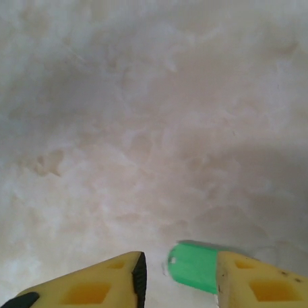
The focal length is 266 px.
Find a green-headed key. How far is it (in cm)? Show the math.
Pixel: (194, 267)
Endpoints: (189, 286), (200, 244)
Apparent size = sqrt((200 - 189)**2 + (286 - 244)**2) = 43 px
Actual size ~ 2.4 cm
Depth = focal length * actual size / apparent size = 266 * 2.4 / 43 = 14.8 cm
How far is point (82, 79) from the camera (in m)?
0.263
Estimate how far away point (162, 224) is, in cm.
17.0
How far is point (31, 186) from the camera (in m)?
0.252
